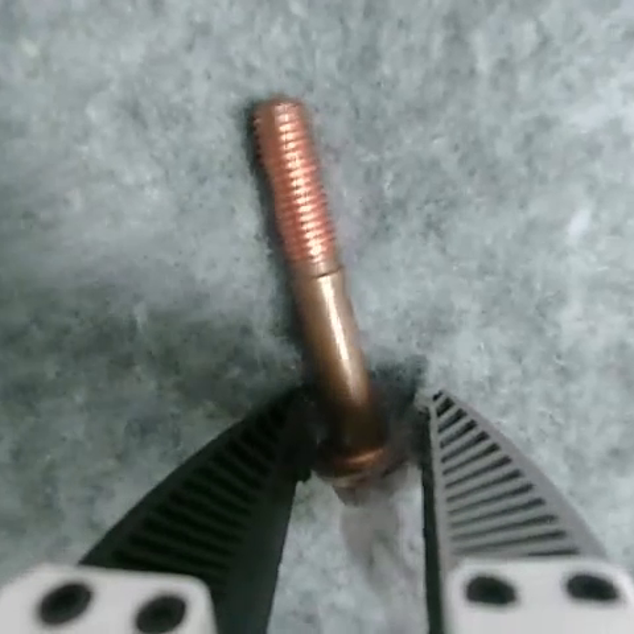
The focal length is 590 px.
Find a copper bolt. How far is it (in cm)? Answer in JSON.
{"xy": [354, 449], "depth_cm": 11.2}
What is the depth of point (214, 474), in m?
0.100
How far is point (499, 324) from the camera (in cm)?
11.3
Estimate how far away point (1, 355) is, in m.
0.117
